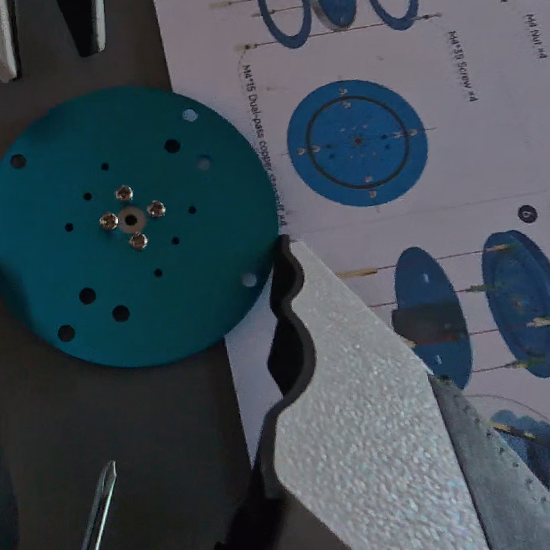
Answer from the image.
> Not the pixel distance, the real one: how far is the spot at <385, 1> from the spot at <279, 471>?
Approx. 16.0 cm
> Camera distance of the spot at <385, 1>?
Approx. 18.8 cm
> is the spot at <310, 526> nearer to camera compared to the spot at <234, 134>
Yes
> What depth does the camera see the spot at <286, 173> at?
Approx. 16.7 cm
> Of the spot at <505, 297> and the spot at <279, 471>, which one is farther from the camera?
The spot at <505, 297>
